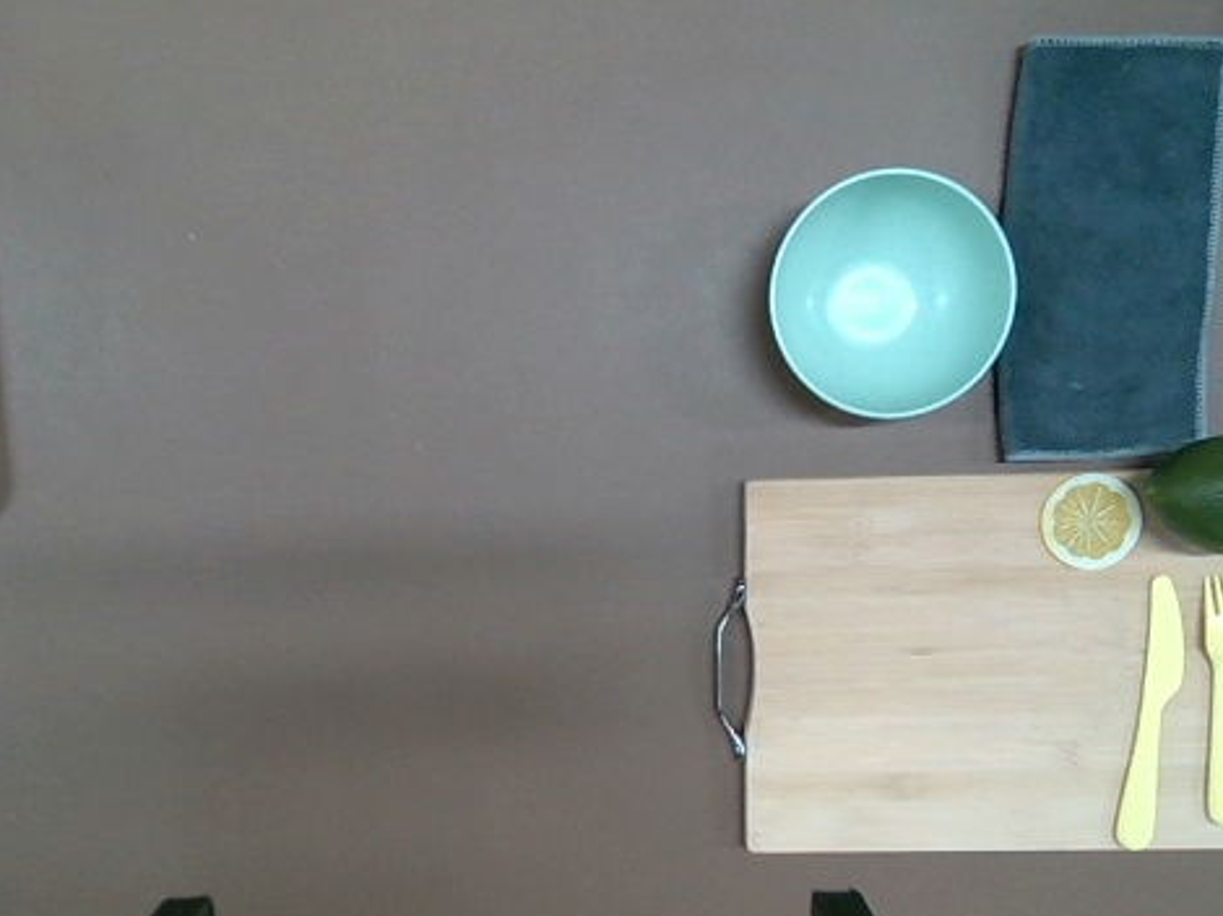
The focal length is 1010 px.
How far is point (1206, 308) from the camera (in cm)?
58.7
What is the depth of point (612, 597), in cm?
62.8
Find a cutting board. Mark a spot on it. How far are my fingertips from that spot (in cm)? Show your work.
Where the fingertips would meet: pixel (516, 909), depth ≈ 16.4 cm
Cutting board: pixel (945, 675), depth ≈ 61.9 cm
Forward = object depth - fingertip depth = 61.9 - 16.4 = 45.5 cm
Right of the fingertips ≈ 23.4 cm
Down from the fingertips ≈ 2.2 cm
Straight-line distance = sqrt(forward^2 + right^2 + down^2) = sqrt(45.5^2 + 23.4^2 + 2.2^2) = 51.2 cm
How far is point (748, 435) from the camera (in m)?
0.611
